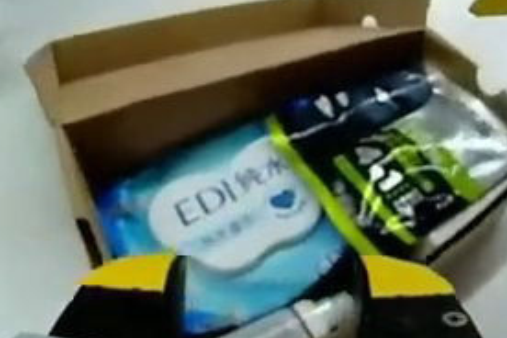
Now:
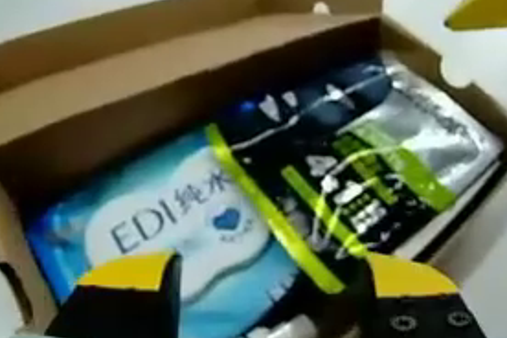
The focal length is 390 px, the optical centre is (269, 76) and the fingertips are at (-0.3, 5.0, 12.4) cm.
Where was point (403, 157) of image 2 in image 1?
[440, 153]
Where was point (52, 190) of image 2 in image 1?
[121, 166]
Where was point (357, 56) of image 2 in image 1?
[402, 64]
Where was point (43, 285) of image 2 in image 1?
[107, 250]
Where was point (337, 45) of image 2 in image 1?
[384, 53]
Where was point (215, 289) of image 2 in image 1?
[269, 260]
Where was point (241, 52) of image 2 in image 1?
[298, 54]
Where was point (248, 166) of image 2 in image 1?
[303, 153]
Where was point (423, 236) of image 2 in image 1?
[455, 223]
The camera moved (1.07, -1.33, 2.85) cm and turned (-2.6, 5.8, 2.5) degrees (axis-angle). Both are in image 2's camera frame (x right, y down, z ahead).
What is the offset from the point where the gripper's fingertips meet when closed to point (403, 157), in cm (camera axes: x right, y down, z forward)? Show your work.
Match in image 1: (440, 153)
Lens distortion: large, but it has little effect on this depth
Corrected for the turn = (440, 153) rotated by (2.6, -5.8, -2.5) degrees = (396, 126)
Shift in y = 126 - 157 = -31 px
Pixels from centre = 126 - 76 = 50 px
Depth = (focal length * move down - pixels from centre * move ahead) / shift = (390 * (-1.33) - 50 * 2.85) / (-31) = (-518.7 - 142.5) / (-31) = -661.2 / (-31) = 21.3 cm
Right of the camera ≈ 7.8 cm
Down from the camera ≈ 4.7 cm
Offset = (right, down, depth) - fingertips = (7.8, 4.7, 21.3) - (-0.3, 5.0, 12.4) = (8.1, -0.3, 8.9) cm
Would the fingertips close on that exact spot? no
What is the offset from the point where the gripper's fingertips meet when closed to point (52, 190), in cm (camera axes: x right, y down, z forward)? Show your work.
Match in image 1: (121, 166)
Lens distortion: too large to triangulate
Estimated depth ≈ 19.2 cm
Right of the camera ≈ -12.4 cm
Down from the camera ≈ 6.5 cm
Offset = (right, down, depth) - fingertips = (-12.4, 6.5, 19.2) - (-0.3, 5.0, 12.4) = (-12.1, 1.5, 6.8) cm
Would the fingertips close on that exact spot? no
